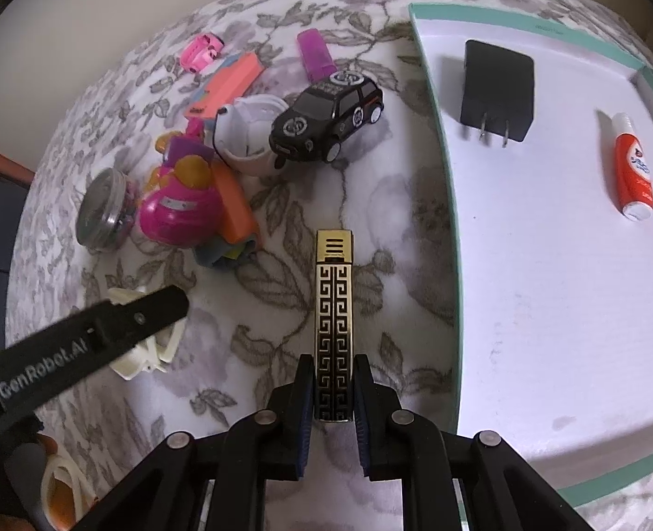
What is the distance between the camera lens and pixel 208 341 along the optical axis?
0.152 m

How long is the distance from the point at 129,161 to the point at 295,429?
0.285 metres

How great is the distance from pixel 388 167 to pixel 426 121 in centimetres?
3.9

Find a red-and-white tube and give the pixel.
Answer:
(633, 165)

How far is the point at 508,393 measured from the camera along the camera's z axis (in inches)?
3.97

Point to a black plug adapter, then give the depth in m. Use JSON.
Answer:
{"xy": [498, 91], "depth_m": 0.104}

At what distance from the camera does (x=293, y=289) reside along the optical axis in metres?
0.144

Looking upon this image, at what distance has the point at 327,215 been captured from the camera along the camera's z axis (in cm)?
14.7

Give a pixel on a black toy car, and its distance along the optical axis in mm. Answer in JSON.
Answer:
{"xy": [329, 119], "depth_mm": 122}

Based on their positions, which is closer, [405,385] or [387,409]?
[387,409]

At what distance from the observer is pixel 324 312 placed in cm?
11.2

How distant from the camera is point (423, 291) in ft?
0.411

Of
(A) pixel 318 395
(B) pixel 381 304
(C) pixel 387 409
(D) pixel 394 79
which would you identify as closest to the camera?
(C) pixel 387 409

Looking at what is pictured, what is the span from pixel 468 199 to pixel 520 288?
4.9cm

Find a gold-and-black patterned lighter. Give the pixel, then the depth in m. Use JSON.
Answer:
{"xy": [333, 286], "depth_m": 0.114}

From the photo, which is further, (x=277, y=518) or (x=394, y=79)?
(x=394, y=79)

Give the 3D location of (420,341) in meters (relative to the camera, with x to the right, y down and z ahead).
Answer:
(0.042, 0.034, 0.121)

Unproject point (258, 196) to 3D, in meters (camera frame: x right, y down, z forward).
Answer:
(-0.040, -0.041, 0.162)

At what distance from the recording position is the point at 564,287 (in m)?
0.102

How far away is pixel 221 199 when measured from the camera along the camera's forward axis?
0.129 meters

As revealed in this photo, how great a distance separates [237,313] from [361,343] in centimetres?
6.9
